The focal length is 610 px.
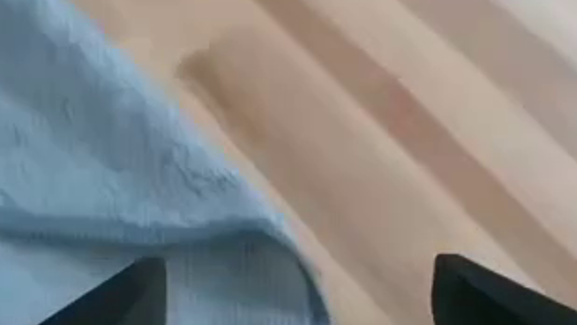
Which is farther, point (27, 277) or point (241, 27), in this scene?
point (241, 27)

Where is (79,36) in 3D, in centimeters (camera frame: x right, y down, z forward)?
(-6.7, -4.0, 19.0)

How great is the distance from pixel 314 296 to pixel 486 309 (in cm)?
9.7

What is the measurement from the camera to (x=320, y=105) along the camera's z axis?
21.4 cm

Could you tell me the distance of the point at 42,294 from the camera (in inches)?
6.94

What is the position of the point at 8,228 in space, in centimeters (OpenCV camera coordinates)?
(-8.7, 2.1, 18.2)

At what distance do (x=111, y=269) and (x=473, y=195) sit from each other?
4.71 inches

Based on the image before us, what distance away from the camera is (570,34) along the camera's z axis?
239 mm

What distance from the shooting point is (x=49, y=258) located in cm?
18.1

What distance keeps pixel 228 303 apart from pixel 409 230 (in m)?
0.063

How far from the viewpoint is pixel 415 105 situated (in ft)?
0.715

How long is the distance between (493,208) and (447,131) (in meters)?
0.031

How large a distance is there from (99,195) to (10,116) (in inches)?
1.64

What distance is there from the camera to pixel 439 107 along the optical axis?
219 millimetres

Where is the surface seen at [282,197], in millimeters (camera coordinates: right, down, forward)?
(-2, 11, 198)

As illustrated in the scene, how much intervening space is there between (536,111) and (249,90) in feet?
0.337

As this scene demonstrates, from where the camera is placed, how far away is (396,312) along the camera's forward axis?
18.6cm

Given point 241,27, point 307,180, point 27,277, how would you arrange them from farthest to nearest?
point 241,27
point 307,180
point 27,277

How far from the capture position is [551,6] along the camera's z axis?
9.60 inches

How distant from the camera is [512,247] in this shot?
19.9 cm

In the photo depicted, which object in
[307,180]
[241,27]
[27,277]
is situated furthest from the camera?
[241,27]

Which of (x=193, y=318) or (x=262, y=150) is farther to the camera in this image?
(x=262, y=150)

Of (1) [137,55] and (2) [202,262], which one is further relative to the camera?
(1) [137,55]
